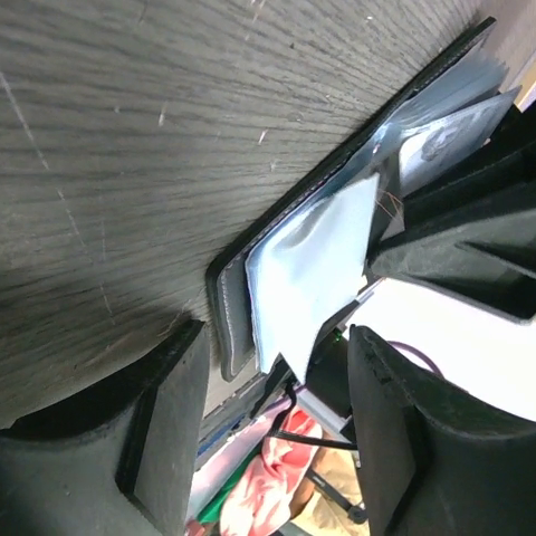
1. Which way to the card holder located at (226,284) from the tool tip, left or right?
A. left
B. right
A
